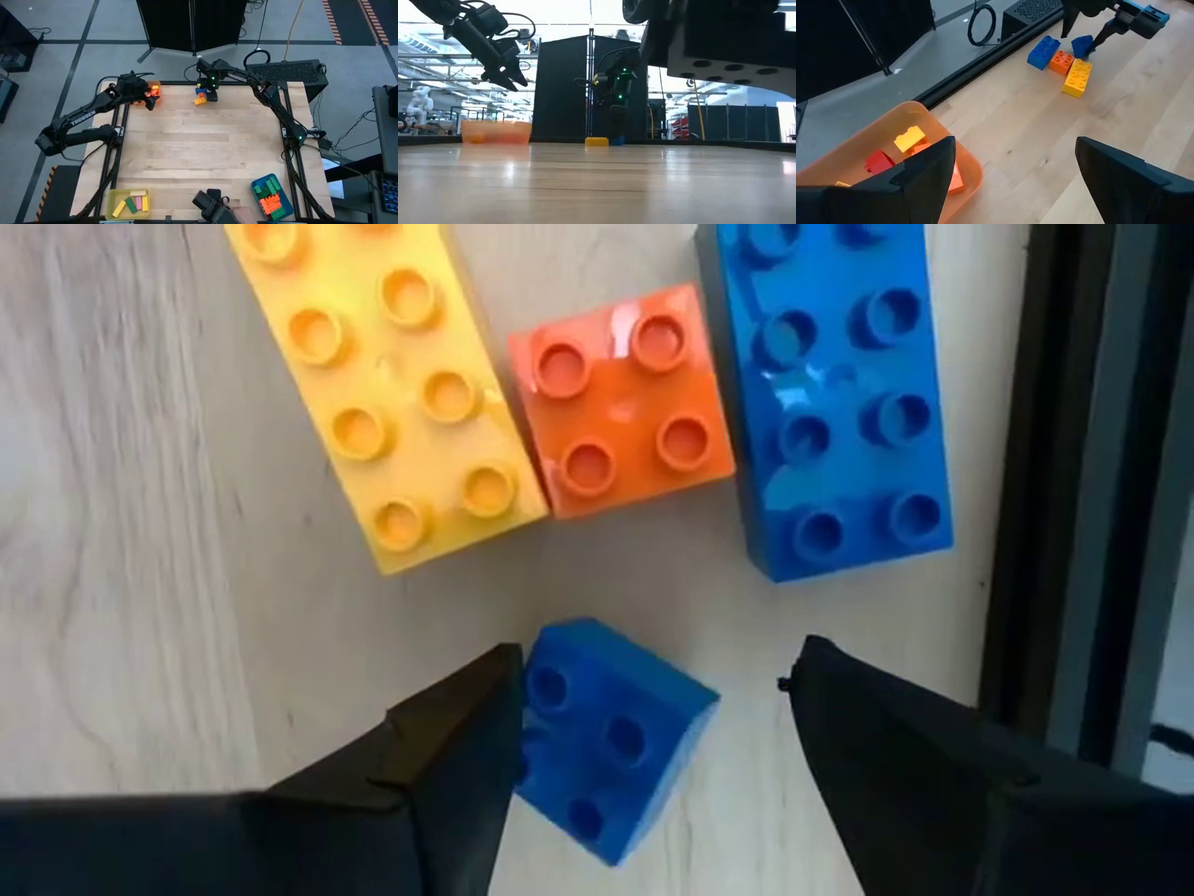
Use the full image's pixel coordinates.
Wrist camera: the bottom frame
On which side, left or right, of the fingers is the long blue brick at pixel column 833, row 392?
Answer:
right
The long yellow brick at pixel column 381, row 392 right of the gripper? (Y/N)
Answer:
N
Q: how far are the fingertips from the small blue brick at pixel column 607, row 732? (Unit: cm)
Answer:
1.5
